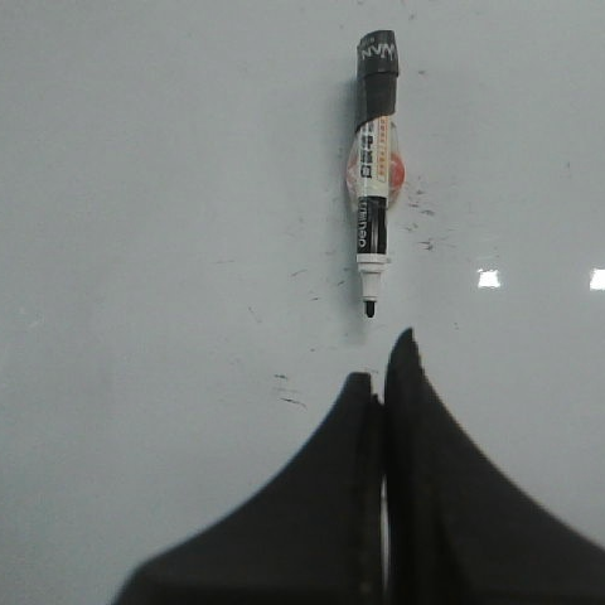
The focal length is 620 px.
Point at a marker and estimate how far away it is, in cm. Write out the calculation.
Location: (372, 175)
Opposite edges: (375, 32), (375, 304)
Apparent size = 304 − 32 = 272 px
Physical size ≈ 13.1 cm
Depth = focal length × physical size / apparent size = 620 × 13.1 / 272 = 29.9 cm
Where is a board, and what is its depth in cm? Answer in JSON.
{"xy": [135, 153], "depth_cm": 33.3}
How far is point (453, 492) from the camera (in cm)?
7.7
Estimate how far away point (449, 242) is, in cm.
31.9
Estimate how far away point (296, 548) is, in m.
0.063
